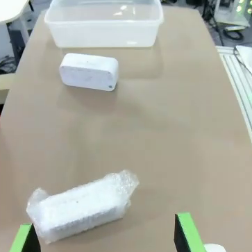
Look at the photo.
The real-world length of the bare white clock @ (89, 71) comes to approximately 5.5in.
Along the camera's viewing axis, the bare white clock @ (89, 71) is 22.1in out.
